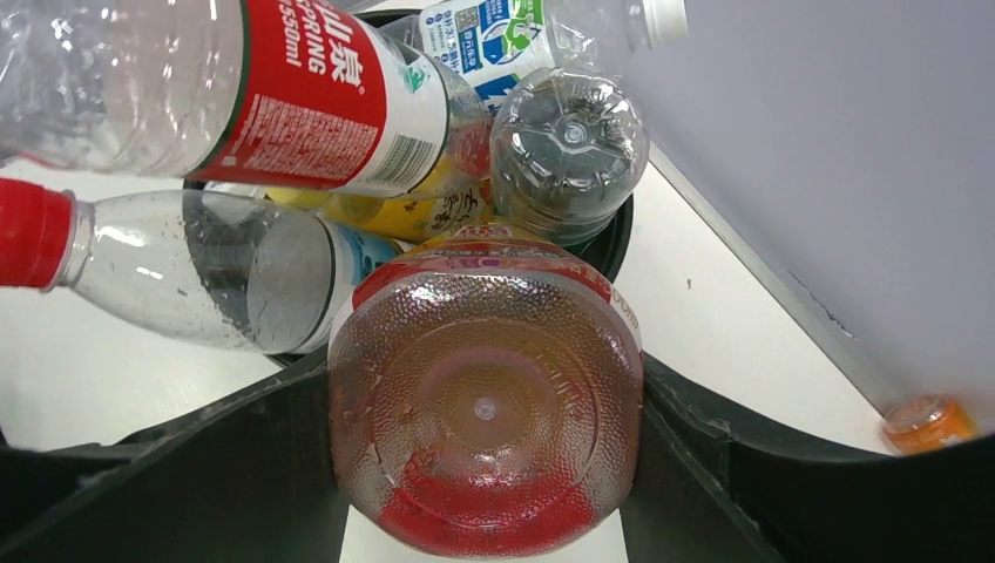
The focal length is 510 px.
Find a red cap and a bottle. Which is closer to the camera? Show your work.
Red cap: pixel (35, 208), depth ≈ 14.3 cm
Bottle: pixel (218, 269), depth ≈ 17.9 cm
Depths: 14.3 < 17.9
Closer to the camera: red cap
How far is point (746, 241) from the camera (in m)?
0.594
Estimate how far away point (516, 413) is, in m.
0.092
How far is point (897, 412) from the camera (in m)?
0.526
